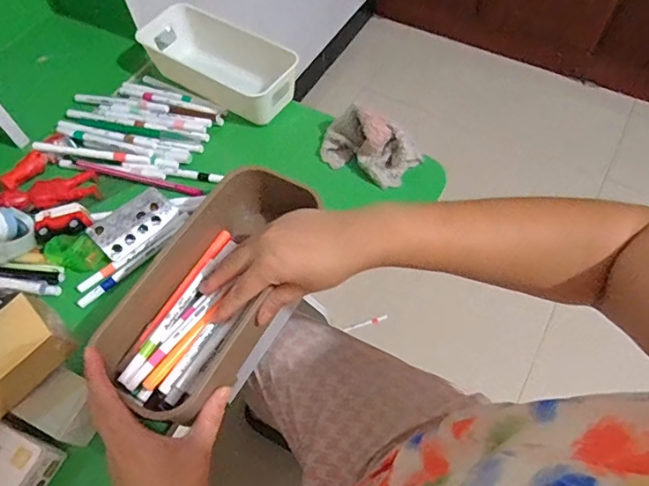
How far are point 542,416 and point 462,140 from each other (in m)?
1.50

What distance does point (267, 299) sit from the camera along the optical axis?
16.74 inches

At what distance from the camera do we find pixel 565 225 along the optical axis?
0.40 meters

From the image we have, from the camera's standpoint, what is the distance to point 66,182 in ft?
1.84

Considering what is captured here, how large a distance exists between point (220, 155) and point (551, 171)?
1.36 metres

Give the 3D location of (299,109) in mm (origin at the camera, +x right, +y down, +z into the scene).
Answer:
(-32, -169, 621)

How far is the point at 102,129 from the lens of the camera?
0.60 m

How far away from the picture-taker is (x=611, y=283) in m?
0.38

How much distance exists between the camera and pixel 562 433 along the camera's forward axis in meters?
0.29

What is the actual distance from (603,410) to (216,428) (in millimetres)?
280

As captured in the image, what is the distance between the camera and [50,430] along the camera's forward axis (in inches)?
15.94

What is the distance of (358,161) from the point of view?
0.56m

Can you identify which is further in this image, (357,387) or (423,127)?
(423,127)

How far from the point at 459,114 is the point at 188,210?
133.4 centimetres

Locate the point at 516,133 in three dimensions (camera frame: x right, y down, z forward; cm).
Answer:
(64.0, -36.6, 163.8)

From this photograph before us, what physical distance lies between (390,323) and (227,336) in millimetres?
1100

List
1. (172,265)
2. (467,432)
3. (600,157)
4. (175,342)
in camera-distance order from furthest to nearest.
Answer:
(600,157), (172,265), (175,342), (467,432)

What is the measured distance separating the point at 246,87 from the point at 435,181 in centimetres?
29.6

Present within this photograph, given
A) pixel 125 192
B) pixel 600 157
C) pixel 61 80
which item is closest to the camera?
pixel 125 192

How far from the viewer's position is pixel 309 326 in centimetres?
66.3

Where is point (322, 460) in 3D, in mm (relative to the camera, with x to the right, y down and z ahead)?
(-3, 253, 570)

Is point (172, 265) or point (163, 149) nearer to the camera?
point (172, 265)
